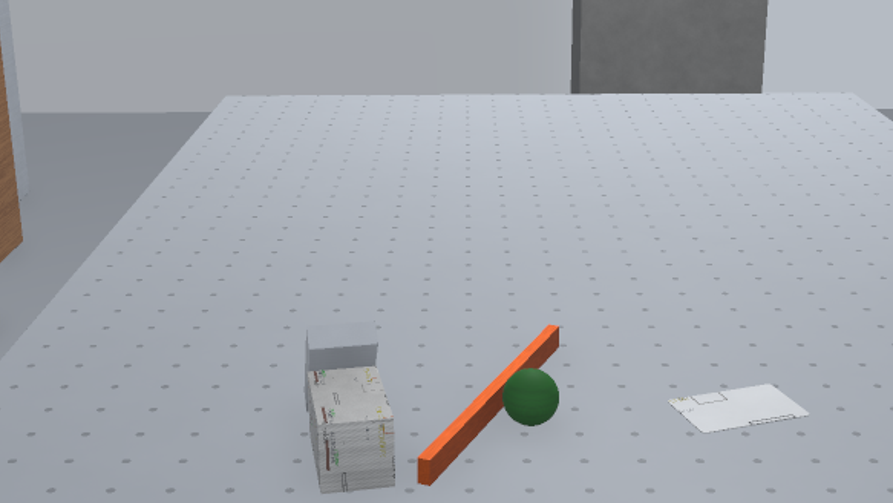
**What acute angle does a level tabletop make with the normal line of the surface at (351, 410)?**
90 deg

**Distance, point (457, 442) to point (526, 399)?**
0.058 metres

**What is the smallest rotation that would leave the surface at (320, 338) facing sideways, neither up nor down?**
53 deg

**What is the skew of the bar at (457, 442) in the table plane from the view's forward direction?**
25 deg

